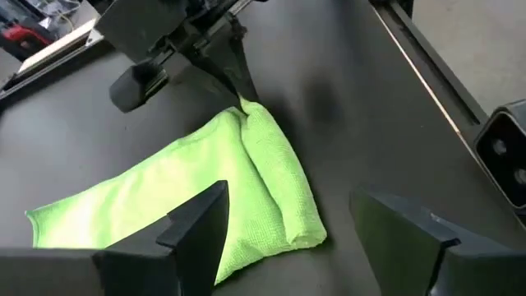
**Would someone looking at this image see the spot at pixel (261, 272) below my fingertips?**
yes

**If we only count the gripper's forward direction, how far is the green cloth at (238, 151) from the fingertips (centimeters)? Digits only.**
13.3

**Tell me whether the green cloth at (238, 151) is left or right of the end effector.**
left

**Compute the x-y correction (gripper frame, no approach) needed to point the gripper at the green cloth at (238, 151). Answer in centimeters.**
left: 3.5, then down: 2.9

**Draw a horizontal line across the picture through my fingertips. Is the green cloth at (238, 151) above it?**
yes

